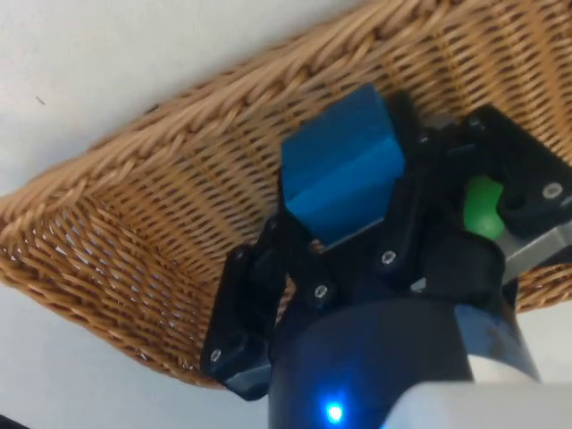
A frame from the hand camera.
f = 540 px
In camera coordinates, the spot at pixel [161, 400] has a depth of 0.481 metres.
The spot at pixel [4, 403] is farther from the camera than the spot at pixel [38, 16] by 0.253 metres.
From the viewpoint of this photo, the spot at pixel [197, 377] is 0.334 metres away.
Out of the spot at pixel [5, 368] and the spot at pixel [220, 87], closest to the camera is the spot at pixel [220, 87].
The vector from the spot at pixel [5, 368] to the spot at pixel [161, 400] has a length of 0.128 metres.
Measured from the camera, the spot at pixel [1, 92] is 0.258 metres away.
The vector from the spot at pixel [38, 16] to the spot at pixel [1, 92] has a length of 0.047 metres.
